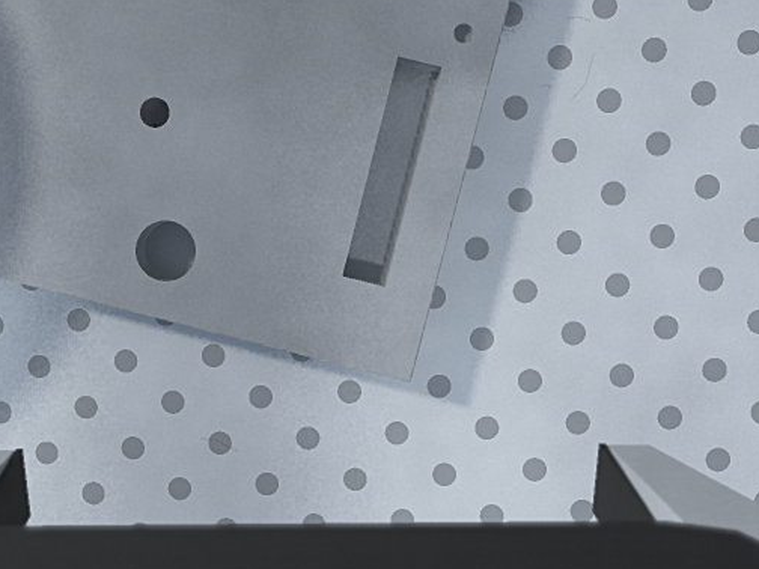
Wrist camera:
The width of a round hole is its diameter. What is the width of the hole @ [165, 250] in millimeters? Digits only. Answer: 18
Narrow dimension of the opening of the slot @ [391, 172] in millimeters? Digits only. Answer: 13
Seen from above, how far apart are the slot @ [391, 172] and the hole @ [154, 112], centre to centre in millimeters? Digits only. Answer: 71
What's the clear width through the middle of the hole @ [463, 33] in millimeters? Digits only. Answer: 6
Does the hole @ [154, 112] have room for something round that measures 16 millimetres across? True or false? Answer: False
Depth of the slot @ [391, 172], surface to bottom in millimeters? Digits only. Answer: 10
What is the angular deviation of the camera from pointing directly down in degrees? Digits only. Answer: 4
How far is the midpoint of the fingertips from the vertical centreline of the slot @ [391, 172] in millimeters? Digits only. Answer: 58
